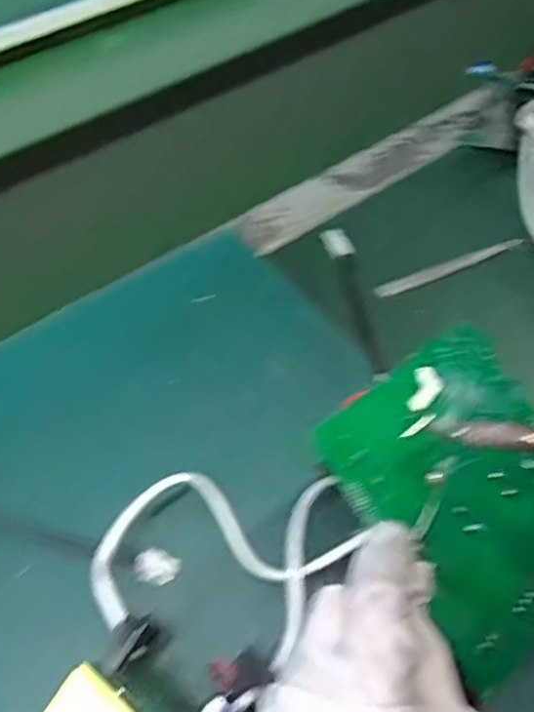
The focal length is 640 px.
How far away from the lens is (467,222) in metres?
0.636

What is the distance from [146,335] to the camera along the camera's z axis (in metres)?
0.456

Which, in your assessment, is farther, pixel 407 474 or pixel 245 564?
pixel 245 564

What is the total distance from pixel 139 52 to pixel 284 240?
50.2cm

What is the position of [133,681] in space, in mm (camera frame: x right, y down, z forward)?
(-63, 148, 306)

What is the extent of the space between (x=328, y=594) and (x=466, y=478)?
115mm

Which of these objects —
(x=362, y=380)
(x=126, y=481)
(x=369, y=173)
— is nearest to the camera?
(x=362, y=380)

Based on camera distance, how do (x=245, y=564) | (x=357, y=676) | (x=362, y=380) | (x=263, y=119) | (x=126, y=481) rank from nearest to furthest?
(x=357, y=676), (x=245, y=564), (x=362, y=380), (x=126, y=481), (x=263, y=119)

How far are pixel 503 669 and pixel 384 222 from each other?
1.427 feet

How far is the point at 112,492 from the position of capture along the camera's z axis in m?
0.466

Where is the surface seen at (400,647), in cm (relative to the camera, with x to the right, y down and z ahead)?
(4.4, 9.8, 23.5)

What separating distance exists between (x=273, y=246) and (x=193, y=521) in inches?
9.75

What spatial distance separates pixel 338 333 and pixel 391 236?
253 millimetres

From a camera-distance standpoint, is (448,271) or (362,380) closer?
(362,380)

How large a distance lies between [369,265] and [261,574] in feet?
1.333

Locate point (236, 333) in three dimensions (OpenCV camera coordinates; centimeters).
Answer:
(-2.3, -1.8, 46.9)

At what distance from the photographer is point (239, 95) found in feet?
2.880

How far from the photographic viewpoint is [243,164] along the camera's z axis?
1008 mm

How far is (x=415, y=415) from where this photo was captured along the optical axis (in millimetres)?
344

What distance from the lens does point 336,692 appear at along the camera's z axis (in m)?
0.224

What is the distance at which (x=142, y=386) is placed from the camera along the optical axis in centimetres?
46.2

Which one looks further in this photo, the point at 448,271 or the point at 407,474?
the point at 448,271

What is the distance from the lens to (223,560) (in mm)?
380
